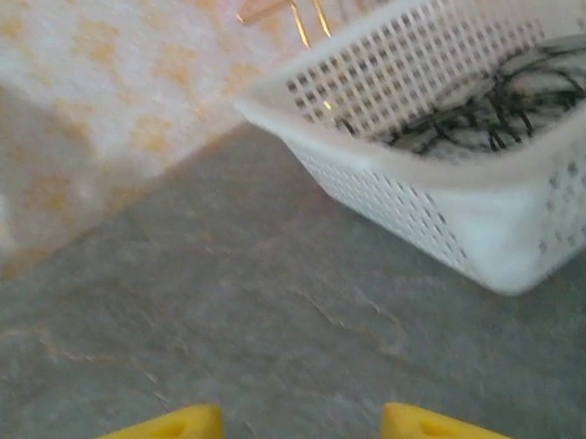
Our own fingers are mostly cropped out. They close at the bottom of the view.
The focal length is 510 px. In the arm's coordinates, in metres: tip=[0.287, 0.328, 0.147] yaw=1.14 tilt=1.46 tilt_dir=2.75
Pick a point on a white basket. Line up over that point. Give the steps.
White basket: pixel (504, 216)
Spot straight below the gripper: below the image
Gap right in the image ≈ 0.069 m
Gap up in the image ≈ 0.121 m
Image right, in the arm's axes = (cos(yaw), sin(yaw)) = (cos(1.14), sin(1.14)) = (0.418, 0.909)
Image up, in the arm's axes = (-sin(yaw), cos(yaw)) = (-0.909, 0.418)
Move = gap right * image right + gap up * image up = 0.069 * (0.418, 0.909) + 0.121 * (-0.909, 0.418) = (-0.081, 0.113) m
New position = tip + move = (0.287, 0.328) + (-0.081, 0.113) = (0.206, 0.441) m
Length of the move = sqrt((-0.081)^2 + 0.113^2) = 0.139 m
Lined up already (within 0.02 m)? 0.139 >= 0.02, so no
